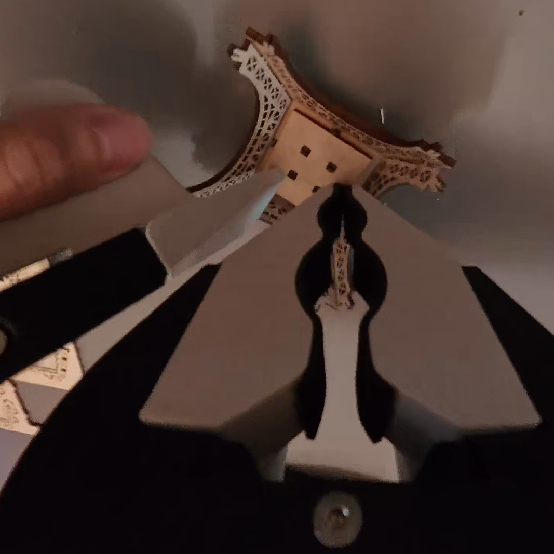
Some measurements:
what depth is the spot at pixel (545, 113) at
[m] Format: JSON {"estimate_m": 0.123}
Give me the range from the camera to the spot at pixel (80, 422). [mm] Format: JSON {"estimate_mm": 73}
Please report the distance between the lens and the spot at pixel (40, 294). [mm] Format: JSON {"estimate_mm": 89}
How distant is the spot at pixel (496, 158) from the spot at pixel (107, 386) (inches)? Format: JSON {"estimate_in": 5.3}
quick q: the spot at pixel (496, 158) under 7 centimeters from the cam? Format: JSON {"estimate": false}
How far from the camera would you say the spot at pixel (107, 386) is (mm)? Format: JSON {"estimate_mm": 77}
